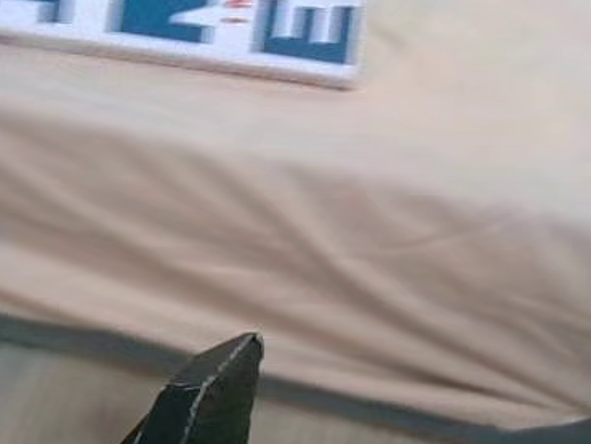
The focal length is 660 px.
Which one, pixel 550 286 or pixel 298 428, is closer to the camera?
pixel 550 286

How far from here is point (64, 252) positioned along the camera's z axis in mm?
350

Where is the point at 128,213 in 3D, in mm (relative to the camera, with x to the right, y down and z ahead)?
(-75, -3, 309)

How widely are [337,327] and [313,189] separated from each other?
0.091 metres

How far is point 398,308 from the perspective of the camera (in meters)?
0.308

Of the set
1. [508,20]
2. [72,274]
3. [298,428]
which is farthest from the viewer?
[298,428]

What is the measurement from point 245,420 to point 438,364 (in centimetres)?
25.2

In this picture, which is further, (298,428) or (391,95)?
(298,428)

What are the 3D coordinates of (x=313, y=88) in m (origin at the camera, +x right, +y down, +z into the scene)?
(0.009, -0.058, 0.290)

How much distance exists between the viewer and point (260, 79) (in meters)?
0.293

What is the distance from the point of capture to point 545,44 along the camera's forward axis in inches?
11.77

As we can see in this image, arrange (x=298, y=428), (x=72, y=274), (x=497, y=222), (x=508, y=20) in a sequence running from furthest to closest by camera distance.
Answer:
1. (x=298, y=428)
2. (x=72, y=274)
3. (x=508, y=20)
4. (x=497, y=222)

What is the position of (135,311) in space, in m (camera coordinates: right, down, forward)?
(-0.089, 0.051, 0.373)

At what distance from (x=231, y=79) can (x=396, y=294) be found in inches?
4.81

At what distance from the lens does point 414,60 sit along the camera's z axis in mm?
297

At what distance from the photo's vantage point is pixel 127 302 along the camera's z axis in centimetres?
36.9

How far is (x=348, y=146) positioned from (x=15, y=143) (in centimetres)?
14.6

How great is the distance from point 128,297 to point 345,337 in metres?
0.122

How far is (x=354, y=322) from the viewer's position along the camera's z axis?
32.8 centimetres

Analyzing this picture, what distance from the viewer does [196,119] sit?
0.931ft

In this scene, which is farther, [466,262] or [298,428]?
[298,428]

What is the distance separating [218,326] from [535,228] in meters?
0.186

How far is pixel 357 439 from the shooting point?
672 millimetres
